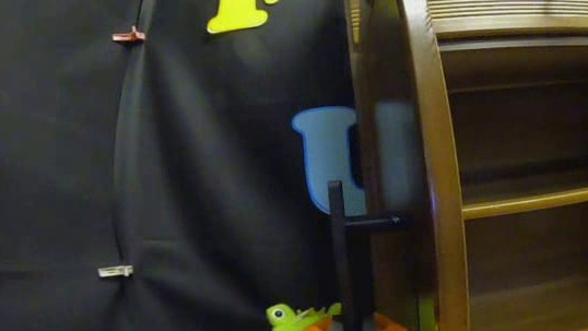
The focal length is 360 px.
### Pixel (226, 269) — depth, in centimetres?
90.0 centimetres

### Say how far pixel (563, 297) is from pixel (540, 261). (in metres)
0.121 metres

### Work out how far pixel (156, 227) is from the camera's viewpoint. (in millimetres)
900 millimetres

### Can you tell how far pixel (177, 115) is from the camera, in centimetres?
93.6 centimetres

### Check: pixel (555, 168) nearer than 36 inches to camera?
yes

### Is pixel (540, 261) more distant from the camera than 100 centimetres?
no

